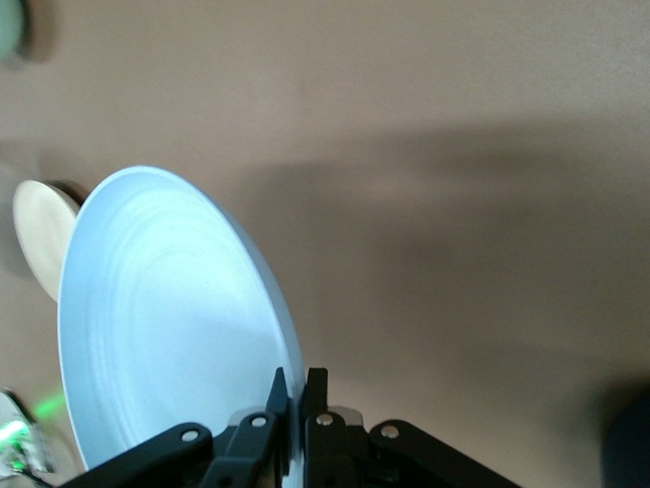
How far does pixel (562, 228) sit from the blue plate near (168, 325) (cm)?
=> 24.9 centimeters.
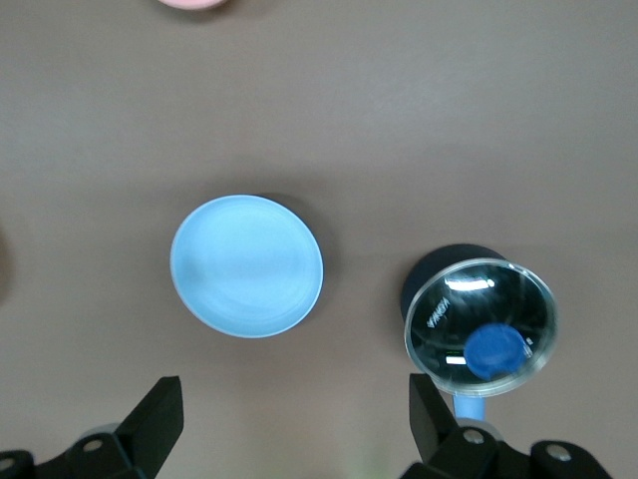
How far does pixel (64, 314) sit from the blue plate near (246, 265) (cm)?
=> 28.7 centimeters.
